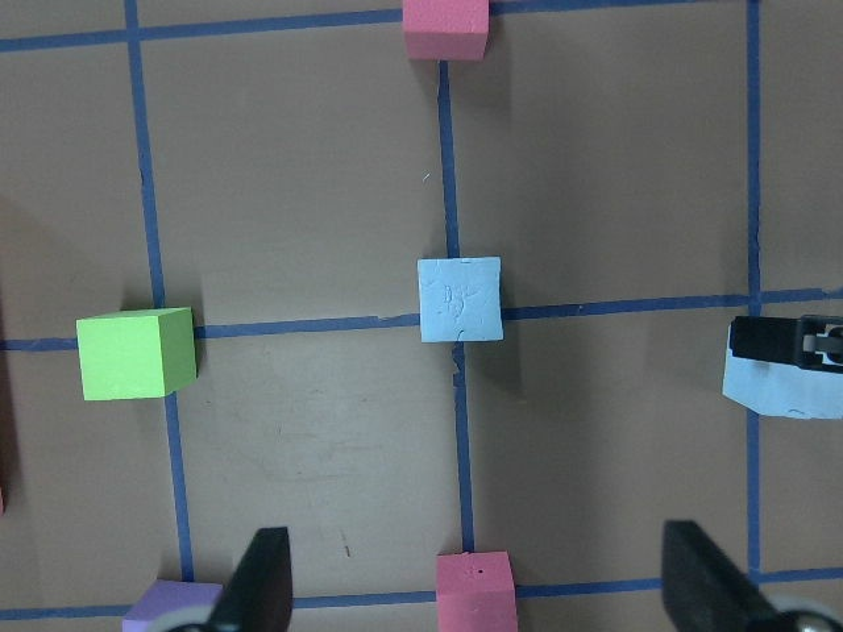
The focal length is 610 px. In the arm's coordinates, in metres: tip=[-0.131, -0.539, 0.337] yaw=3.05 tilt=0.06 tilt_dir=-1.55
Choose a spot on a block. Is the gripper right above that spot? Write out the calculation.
Block: at (136, 354)
Where the gripper would land: (446, 366)
Gap right in the picture ≈ -0.224 m
Gap up in the picture ≈ 0.021 m
Picture right, in the arm's axes = (cos(yaw), sin(yaw)) = (cos(3.05), sin(3.05)) = (-0.996, 0.091)
Picture up, in the arm's axes = (-sin(yaw), cos(yaw)) = (-0.091, -0.996)
Move = gap right × picture right + gap up × picture up = -0.224 × (-0.996, 0.091) + 0.021 × (-0.091, -0.996) = (0.221, -0.041) m
Goal = tip + move = (-0.131, -0.539) + (0.221, -0.041) = (0.090, -0.580) m
Length of the move = √(0.221² + (-0.041)²) = 0.225 m
Lined up (within 0.02 m)? 0.225 ≥ 0.02, so no
